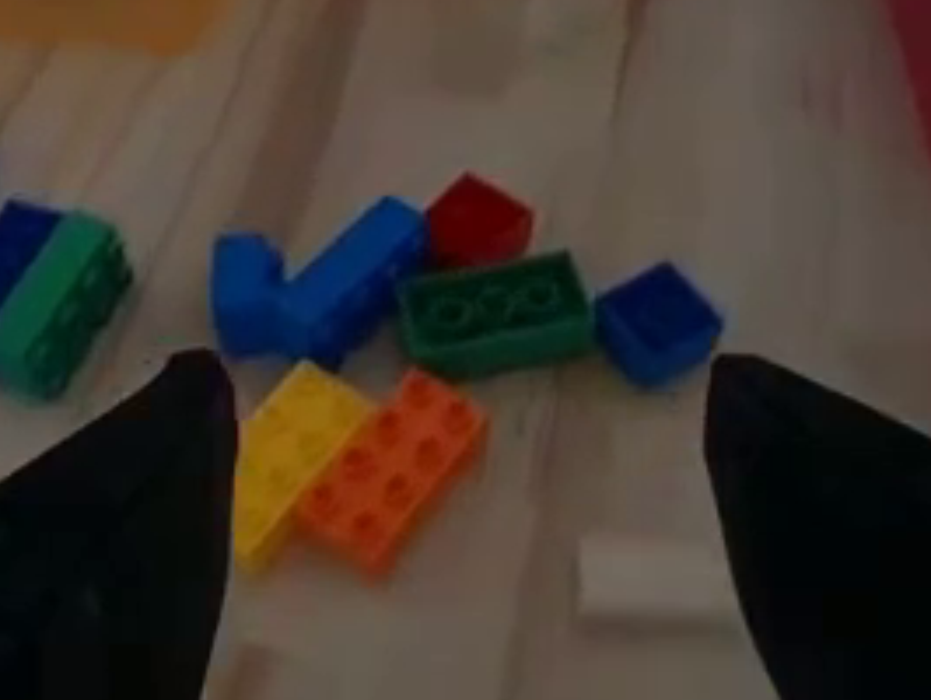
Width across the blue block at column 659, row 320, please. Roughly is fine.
Approx. 37 mm

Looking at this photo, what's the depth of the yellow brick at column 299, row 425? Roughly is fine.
Approx. 372 mm

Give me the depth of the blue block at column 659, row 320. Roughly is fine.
Approx. 386 mm

